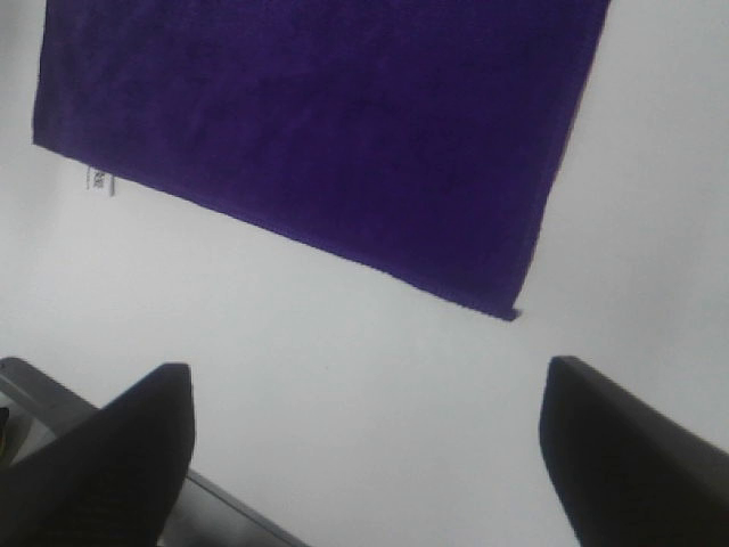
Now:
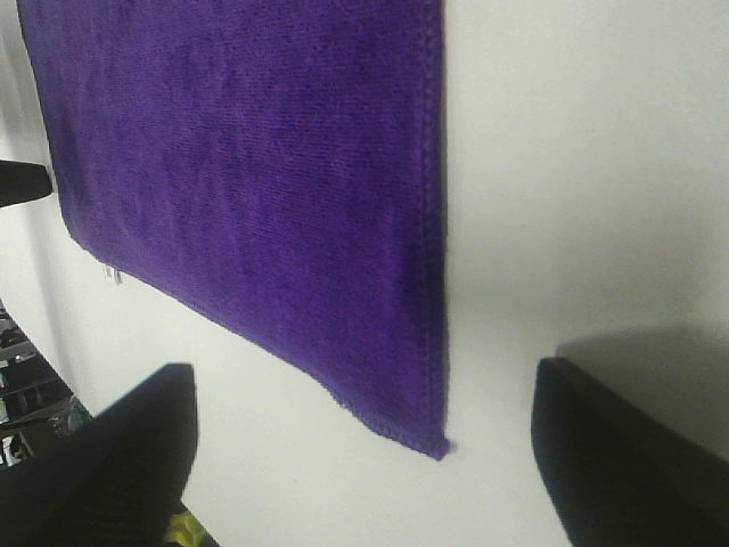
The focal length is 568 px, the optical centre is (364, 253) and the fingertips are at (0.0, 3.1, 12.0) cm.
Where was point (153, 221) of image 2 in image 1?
[213, 138]
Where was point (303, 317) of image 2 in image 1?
[398, 227]
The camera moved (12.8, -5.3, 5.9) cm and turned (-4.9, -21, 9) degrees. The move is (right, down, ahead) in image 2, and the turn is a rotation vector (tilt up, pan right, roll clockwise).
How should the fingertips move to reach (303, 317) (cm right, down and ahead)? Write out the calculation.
Same point in image 1: (398, 227)
Lens distortion: small
Corrected for the turn = (398, 227) rotated by (4.9, 21, -9) degrees = (613, 150)
Disparity in x = 613 - 303 = 310 px
Pixels from centre = 613 - 364 = 249 px
Depth = (focal length × move right - pixels from centre × move ahead) / disparity = (568 × 12.8 - 249 × 5.9) / 310 = (7270.4 - 1469.1) / 310 = 5801.3 / 310 = 18.7 cm
Right of the camera = (x - centre x) × depth / focal length = (303 - 364) × 18.7 / 568 = -2.0 cm
Down from the camera = (y - centre y) × depth / focal length = (317 - 253) × 18.7 / 568 = 2.1 cm
Offset = (right, down, depth) - fingertips = (-2.0, 2.1, 18.7) - (0.0, 3.1, 12.0) = (-2.0, -1.0, 6.7) cm
Between the fingers? no
